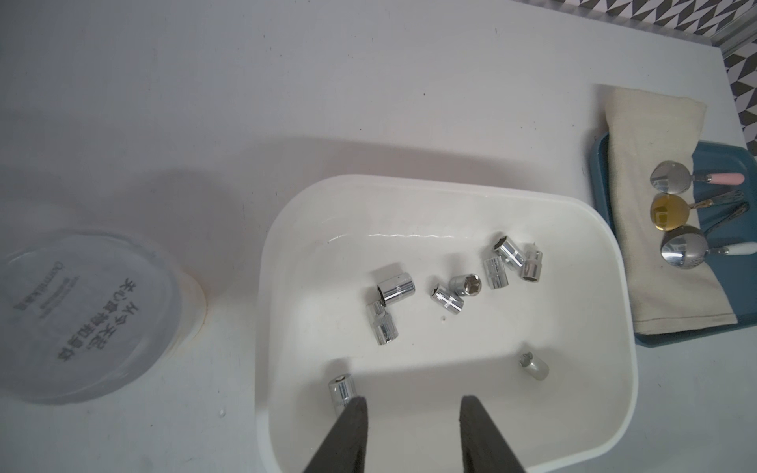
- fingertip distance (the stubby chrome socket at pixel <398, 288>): 12 centimeters
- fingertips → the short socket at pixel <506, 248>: 18 centimeters
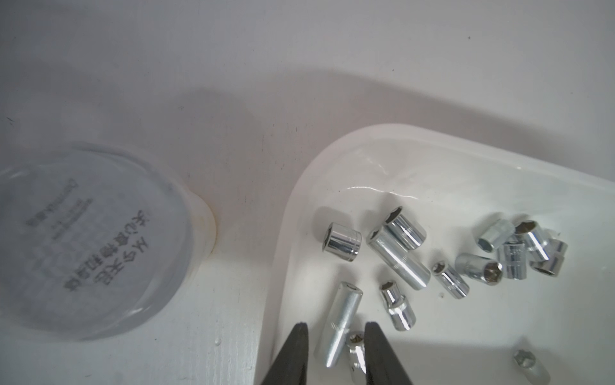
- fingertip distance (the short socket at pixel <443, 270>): 11 centimeters
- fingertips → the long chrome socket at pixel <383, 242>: 8 centimeters
